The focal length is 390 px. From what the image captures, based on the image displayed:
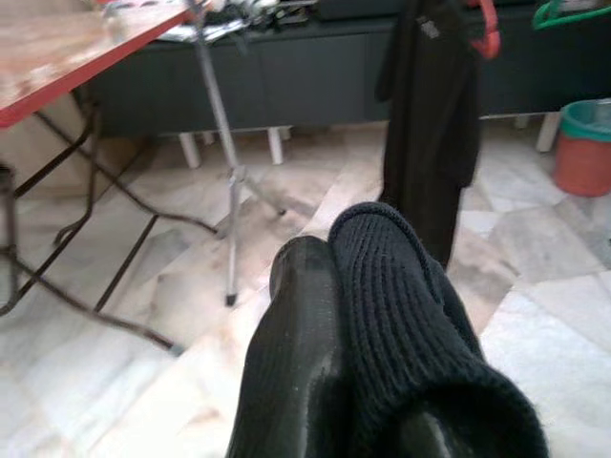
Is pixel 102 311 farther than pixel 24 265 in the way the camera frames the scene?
Yes

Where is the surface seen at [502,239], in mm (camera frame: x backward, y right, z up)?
(-1173, 595, -34)

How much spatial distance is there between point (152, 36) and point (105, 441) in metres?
0.851

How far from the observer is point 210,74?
88.3cm

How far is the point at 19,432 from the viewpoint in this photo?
2.778ft

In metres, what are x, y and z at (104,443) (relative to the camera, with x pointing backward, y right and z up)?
(-0.813, -0.432, -0.458)

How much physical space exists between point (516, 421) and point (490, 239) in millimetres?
1227

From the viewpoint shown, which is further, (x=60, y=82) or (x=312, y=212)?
(x=312, y=212)

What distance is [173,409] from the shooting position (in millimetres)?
854

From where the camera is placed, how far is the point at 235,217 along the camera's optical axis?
1067 millimetres

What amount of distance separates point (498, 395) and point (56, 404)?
1.097 m

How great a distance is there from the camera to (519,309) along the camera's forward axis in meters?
0.962

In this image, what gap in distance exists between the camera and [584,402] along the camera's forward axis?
77.4 cm

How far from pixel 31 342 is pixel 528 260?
139.5cm

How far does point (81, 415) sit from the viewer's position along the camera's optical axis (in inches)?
33.94

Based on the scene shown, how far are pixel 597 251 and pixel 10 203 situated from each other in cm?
147.8

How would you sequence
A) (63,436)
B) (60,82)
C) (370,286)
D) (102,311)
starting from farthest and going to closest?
(102,311) > (63,436) > (60,82) > (370,286)

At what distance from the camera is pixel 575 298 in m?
0.973

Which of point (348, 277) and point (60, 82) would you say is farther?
point (60, 82)

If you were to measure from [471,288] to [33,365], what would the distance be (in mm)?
1153

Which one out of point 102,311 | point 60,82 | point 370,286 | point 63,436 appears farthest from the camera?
point 102,311

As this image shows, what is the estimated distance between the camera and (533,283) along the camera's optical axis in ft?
3.354

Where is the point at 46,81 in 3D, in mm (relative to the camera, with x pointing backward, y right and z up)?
(-523, -357, 200)
